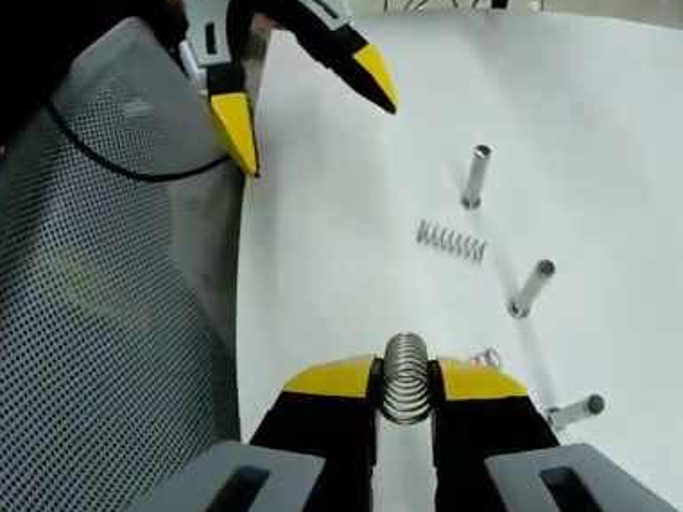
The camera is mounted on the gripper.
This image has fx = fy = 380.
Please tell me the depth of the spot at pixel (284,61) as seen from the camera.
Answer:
It's roughly 17.4 inches from the lens.
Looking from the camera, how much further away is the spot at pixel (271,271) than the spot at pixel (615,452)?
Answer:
About 4.2 inches further away.
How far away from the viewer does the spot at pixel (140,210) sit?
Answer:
9.3 inches.
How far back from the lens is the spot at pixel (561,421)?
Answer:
7.0 inches or so.
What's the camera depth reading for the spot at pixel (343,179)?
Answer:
Roughly 12.7 inches from the viewpoint.
